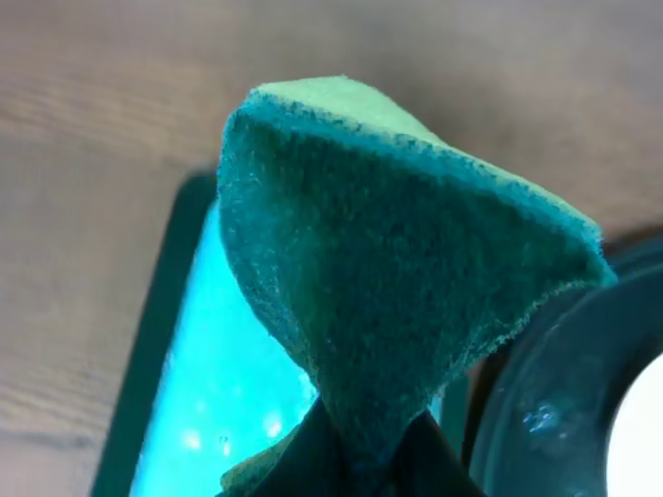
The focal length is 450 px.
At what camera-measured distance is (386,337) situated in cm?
7.2

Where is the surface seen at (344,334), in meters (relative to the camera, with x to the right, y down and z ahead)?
(0.002, 0.014, 0.073)

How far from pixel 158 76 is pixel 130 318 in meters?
0.175

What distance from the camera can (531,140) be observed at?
1.030 ft

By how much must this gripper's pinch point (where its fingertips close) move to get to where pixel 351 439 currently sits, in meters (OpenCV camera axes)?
(-0.004, -0.002, -0.021)

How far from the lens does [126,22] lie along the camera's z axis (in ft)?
1.144

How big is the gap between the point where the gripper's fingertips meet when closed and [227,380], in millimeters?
205

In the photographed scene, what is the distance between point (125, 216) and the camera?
0.313m

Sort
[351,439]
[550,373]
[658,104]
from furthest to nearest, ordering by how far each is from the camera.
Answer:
[658,104], [550,373], [351,439]

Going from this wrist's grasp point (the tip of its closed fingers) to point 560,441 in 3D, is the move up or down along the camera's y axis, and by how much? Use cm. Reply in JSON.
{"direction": "down", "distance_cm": 8.6}

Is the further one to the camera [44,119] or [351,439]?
[44,119]

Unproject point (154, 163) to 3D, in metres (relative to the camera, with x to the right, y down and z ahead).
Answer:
(-0.122, -0.059, 0.321)

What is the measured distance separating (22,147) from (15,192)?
0.034m

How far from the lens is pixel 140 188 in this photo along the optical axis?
1.042 feet

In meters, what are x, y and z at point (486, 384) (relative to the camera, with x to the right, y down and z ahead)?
(0.098, 0.086, 0.275)

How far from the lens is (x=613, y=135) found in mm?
312

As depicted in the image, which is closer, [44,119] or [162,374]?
[162,374]

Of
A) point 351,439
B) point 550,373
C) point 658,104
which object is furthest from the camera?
point 658,104

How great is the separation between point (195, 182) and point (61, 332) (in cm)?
12.7

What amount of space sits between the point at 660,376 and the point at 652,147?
0.164 metres

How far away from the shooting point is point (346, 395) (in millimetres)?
74

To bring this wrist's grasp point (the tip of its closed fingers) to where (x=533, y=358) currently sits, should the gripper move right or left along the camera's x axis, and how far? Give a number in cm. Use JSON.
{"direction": "right", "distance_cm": 12.2}

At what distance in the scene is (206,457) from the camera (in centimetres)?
27.2

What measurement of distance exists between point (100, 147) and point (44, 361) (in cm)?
14.6

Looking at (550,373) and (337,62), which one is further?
(337,62)

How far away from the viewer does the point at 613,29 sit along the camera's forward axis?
331mm

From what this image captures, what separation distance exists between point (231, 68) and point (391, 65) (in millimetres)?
118
